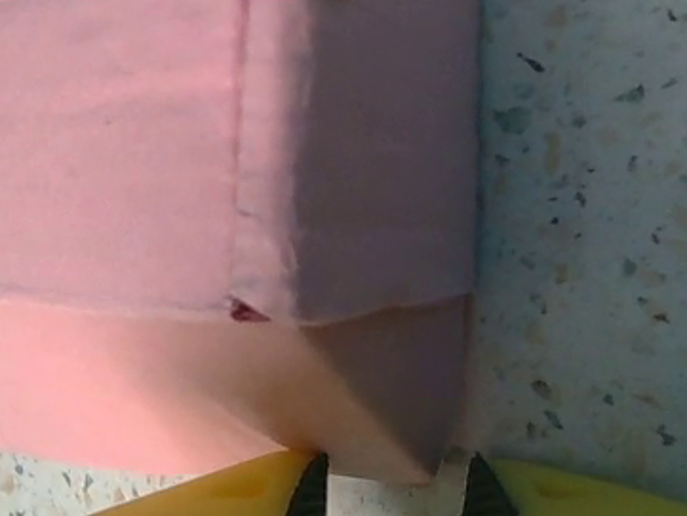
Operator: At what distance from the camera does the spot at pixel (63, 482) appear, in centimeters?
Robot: 13.8 cm
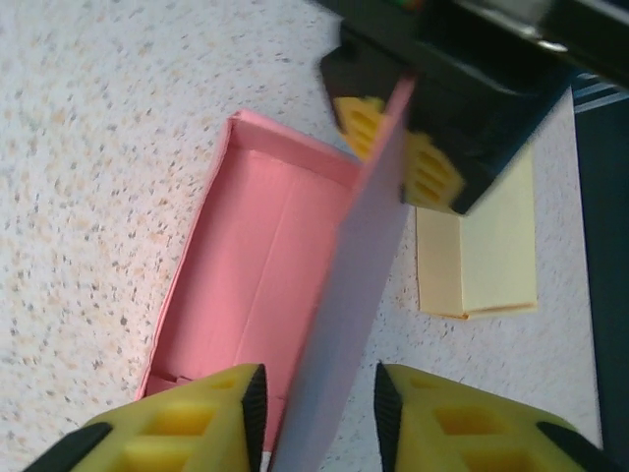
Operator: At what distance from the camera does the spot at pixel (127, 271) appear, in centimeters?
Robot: 20.6 cm
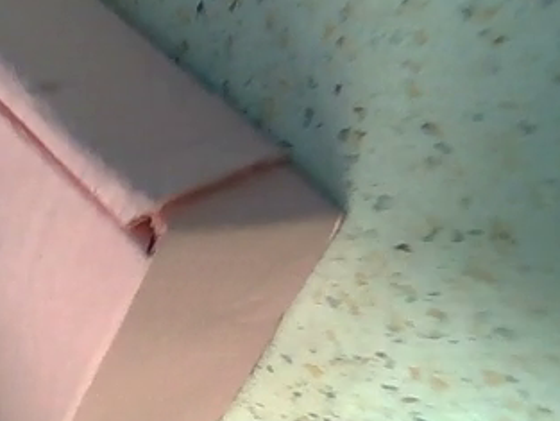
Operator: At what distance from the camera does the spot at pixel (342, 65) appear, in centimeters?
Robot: 12.1 cm
